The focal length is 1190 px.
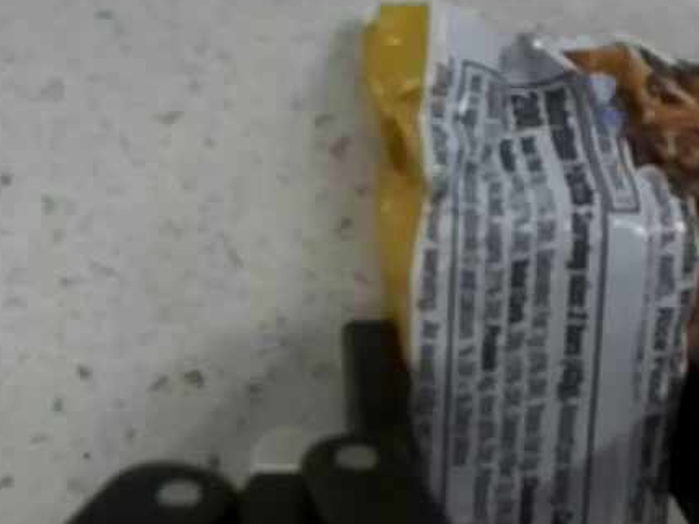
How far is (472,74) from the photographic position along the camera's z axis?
0.498ft

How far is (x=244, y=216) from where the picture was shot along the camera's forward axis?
16.6 centimetres

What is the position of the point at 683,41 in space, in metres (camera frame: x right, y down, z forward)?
(0.046, -0.030, 0.165)

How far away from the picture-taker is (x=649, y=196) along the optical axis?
0.475 ft

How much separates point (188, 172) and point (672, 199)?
0.209ft

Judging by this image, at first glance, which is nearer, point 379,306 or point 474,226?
point 474,226

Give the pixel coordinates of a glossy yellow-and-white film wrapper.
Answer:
(541, 257)

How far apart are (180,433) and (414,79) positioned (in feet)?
0.214

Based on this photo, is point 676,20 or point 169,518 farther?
point 676,20

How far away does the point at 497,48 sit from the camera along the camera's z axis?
156 mm

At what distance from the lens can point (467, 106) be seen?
0.490 ft

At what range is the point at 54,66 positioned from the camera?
155 mm

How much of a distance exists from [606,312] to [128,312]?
0.220 feet

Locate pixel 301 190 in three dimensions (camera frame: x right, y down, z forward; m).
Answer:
(-0.007, -0.010, 0.166)

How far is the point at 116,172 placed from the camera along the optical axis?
0.530ft

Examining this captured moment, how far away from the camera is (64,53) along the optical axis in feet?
0.508

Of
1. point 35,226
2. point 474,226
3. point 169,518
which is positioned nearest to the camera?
point 169,518
